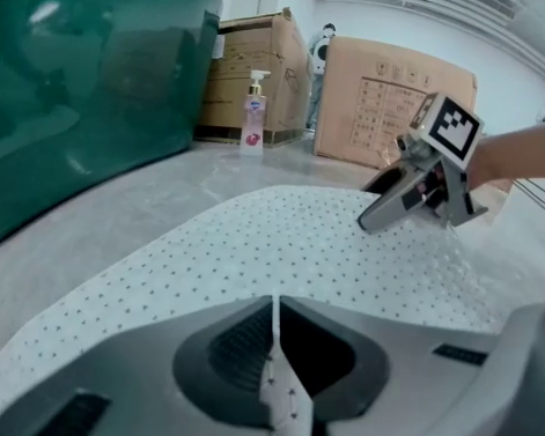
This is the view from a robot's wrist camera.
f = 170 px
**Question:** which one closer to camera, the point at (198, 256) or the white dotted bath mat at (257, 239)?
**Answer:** The point at (198, 256).

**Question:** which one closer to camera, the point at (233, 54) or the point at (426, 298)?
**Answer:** The point at (426, 298).

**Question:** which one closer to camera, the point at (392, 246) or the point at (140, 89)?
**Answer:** The point at (392, 246).

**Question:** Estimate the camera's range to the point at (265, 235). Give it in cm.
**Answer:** ~19.2 cm.

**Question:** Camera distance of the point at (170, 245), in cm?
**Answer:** ~16.5 cm.

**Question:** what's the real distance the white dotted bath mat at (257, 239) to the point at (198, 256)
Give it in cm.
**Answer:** ~6.2 cm.

